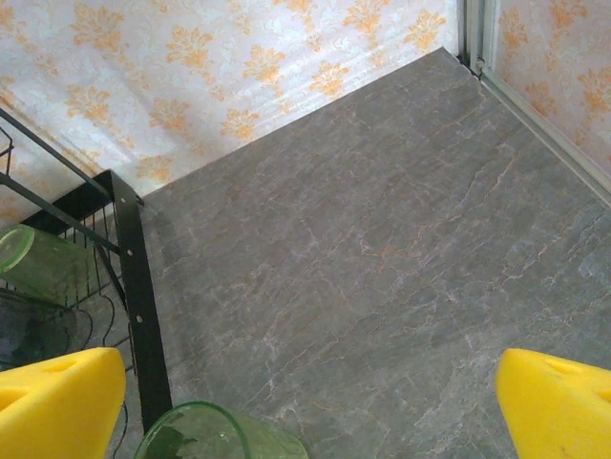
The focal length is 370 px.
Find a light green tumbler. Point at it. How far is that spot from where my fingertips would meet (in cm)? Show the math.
Where the fingertips would meet: pixel (310, 367), depth ≈ 9.3 cm
Light green tumbler: pixel (48, 267), depth ≈ 45.3 cm
Forward = object depth - fingertip depth = 45.3 - 9.3 = 36.0 cm
Right of the fingertips ≈ -32.0 cm
Down from the fingertips ≈ 1.5 cm
Distance = √(forward² + right² + down²) = √(36.0² + (-32.0)² + 1.5²) = 48.2 cm
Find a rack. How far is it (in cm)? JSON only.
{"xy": [96, 215], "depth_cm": 57.6}
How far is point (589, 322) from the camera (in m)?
0.304
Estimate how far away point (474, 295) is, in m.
0.345
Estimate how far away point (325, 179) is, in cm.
47.6
